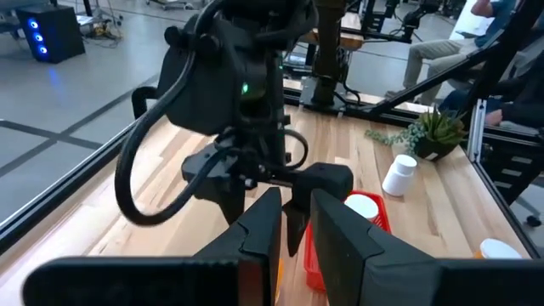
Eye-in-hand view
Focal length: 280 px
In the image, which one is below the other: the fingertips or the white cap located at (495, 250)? The white cap located at (495, 250).
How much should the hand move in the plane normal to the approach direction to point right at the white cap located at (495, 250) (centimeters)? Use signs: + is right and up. 27.5, -17.9
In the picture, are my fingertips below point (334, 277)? No.
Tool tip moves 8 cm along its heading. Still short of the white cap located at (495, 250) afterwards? Yes.
